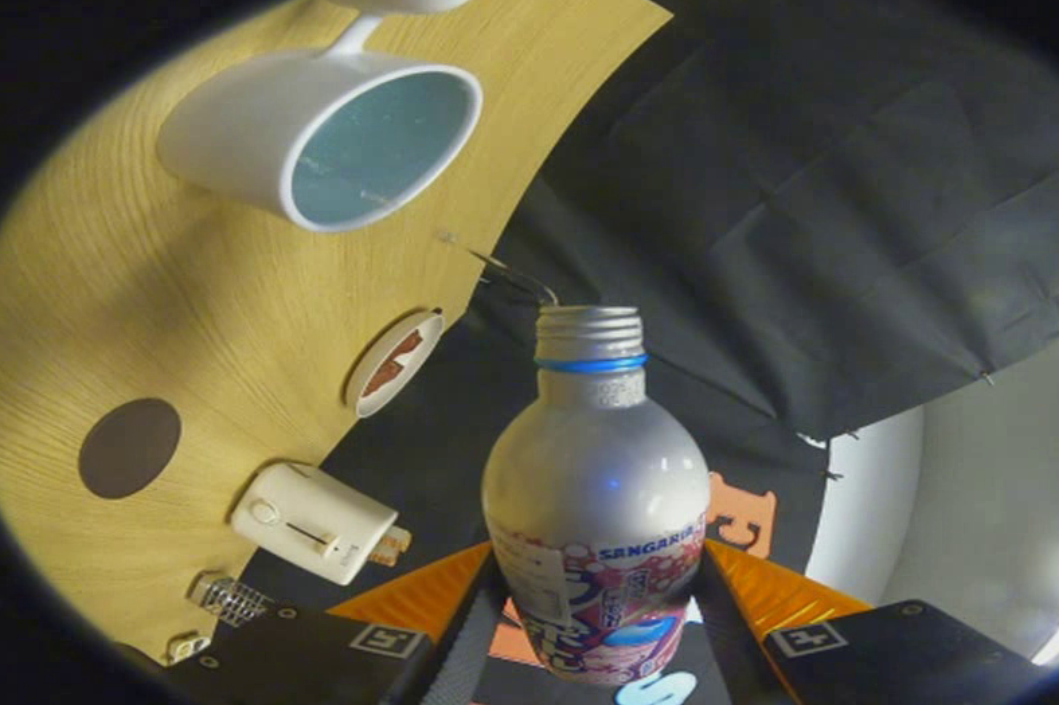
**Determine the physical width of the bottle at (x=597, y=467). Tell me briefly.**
I'd estimate 0.059 m.

